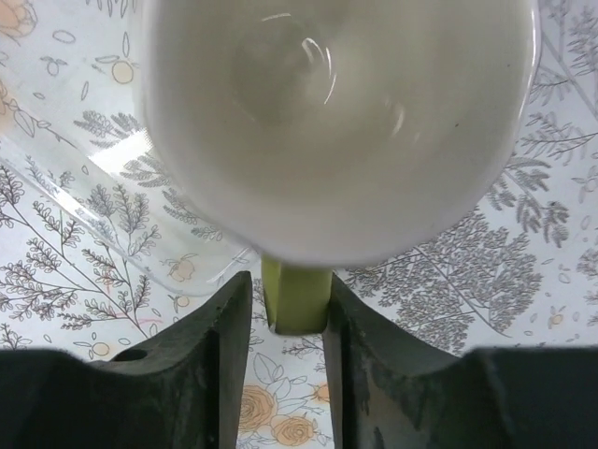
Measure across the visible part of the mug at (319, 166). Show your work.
Actual size ≈ 7.6 cm
Edge pixels: (166, 166), (503, 166)
Size in the image = 503 - 166 = 337 px
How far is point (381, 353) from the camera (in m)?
0.07
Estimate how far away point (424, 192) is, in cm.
9.9
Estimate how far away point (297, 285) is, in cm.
12.0
